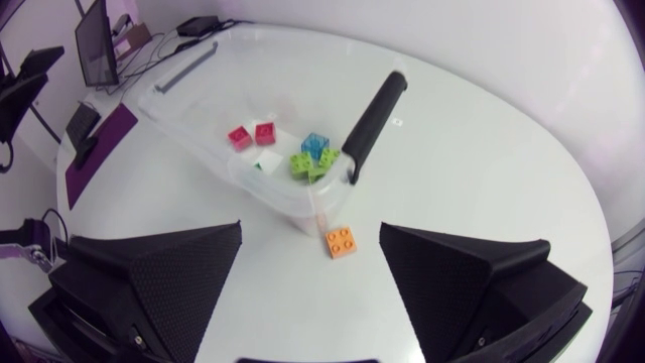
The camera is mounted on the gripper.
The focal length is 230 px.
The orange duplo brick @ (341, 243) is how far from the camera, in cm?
26.8 centimetres
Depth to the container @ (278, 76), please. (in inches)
12.6 inches
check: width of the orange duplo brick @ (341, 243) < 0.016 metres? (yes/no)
No
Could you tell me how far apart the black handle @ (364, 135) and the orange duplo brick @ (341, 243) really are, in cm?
16.6 centimetres
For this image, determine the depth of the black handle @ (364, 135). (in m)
0.145 metres
